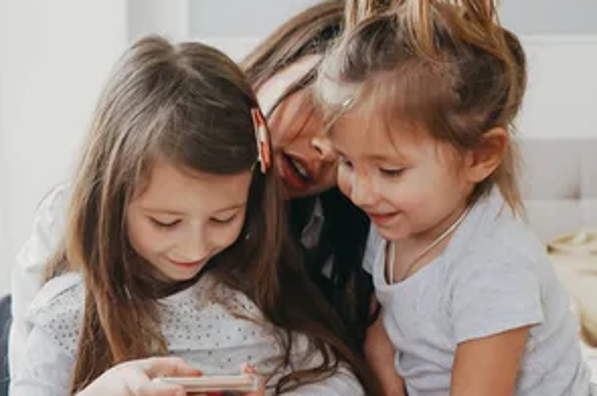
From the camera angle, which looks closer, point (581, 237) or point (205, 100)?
point (205, 100)

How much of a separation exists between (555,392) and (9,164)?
2.58m

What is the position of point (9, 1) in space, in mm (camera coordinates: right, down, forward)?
(-1082, -738, 3036)

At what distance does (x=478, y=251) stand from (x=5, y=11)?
256 cm

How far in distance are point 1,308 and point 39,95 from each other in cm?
221

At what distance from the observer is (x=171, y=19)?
10.8ft

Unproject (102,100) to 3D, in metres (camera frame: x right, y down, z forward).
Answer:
(-0.23, -0.12, 0.96)

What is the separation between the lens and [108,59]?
10.2ft

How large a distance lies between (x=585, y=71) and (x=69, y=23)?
2072 millimetres

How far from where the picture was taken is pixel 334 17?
1158mm

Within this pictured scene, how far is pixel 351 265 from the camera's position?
1.17 meters

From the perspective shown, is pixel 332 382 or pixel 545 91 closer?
pixel 332 382

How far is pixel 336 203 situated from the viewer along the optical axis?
1171 millimetres

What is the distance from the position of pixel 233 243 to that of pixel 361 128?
21 centimetres

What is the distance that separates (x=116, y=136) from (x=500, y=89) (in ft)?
1.44

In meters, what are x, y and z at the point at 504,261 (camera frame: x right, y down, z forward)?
(0.24, 0.07, 0.97)

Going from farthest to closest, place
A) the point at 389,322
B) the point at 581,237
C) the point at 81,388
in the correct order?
the point at 581,237, the point at 389,322, the point at 81,388

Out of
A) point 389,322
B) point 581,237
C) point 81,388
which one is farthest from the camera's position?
point 581,237

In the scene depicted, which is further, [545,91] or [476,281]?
[545,91]

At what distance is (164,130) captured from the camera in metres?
0.88

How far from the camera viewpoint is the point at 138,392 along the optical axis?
749mm

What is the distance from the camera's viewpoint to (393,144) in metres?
0.94

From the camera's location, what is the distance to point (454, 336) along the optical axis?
1000 millimetres
